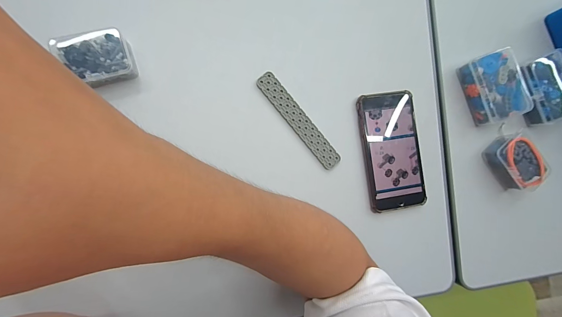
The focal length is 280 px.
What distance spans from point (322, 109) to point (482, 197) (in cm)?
30.3

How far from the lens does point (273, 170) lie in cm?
37.2

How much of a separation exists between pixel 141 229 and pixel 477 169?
0.478 m

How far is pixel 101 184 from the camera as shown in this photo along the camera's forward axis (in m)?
0.077

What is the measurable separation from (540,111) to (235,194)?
1.531 feet

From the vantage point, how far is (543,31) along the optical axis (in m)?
0.423

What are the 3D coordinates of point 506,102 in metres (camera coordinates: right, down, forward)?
(0.306, -0.076, 0.378)

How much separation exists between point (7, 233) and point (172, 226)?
0.139 ft

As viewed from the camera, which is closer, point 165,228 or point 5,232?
point 5,232

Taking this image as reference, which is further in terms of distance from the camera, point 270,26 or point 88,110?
point 270,26

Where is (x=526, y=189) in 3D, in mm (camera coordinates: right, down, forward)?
(345, 44, 392)

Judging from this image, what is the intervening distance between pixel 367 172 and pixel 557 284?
1.271 m

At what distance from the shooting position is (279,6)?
0.362 metres

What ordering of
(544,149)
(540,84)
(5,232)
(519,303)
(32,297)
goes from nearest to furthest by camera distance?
(5,232)
(32,297)
(540,84)
(544,149)
(519,303)

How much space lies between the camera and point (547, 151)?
1.471 ft

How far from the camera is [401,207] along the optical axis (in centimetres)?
38.0

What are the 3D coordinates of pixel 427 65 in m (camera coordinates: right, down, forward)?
(0.201, -0.127, 0.383)

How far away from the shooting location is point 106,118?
0.085 metres

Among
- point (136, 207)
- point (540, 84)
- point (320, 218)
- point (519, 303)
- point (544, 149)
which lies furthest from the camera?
point (519, 303)

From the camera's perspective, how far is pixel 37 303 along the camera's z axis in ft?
1.069

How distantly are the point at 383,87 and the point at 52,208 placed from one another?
38.1 cm

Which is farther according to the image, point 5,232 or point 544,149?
point 544,149

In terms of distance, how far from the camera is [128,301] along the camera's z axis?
0.339 m
